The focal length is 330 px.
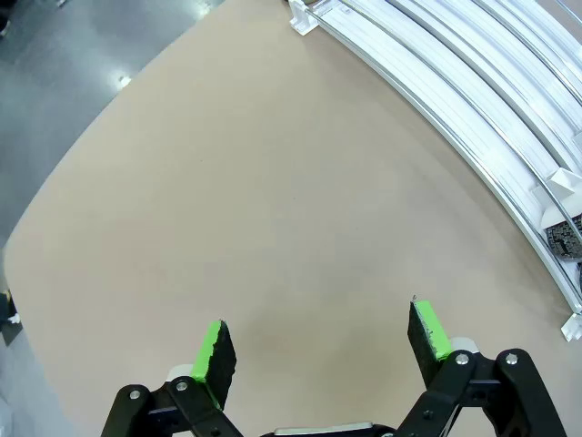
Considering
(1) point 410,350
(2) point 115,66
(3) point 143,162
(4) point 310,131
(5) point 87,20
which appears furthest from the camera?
(5) point 87,20

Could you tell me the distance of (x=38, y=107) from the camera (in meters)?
1.592

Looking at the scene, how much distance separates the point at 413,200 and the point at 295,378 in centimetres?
16.5

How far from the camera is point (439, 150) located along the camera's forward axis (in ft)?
0.773

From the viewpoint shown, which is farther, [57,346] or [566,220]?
[57,346]

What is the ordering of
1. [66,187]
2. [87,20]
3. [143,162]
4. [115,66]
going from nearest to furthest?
[143,162] → [66,187] → [115,66] → [87,20]

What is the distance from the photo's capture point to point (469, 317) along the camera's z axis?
0.714 ft

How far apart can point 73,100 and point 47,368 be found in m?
1.765

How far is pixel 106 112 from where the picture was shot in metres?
0.310

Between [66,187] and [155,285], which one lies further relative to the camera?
[66,187]

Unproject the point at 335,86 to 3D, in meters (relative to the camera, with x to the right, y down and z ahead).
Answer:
(0.038, -0.112, 0.259)

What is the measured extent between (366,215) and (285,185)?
0.068 meters

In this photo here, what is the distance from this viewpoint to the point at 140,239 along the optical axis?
0.922 feet

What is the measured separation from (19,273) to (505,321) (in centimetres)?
53.2

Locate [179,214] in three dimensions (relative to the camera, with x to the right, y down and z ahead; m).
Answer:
(-0.096, -0.006, 0.275)

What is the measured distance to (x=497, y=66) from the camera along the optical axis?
226mm

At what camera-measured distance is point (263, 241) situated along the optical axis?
25.7 centimetres

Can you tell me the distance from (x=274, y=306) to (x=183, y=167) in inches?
5.62

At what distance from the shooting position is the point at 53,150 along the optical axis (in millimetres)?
1489

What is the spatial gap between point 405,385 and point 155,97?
1.126ft

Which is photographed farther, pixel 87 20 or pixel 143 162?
pixel 87 20

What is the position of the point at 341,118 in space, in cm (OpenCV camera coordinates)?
(4.1, -8.2, 25.5)

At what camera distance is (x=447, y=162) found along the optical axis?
233 mm
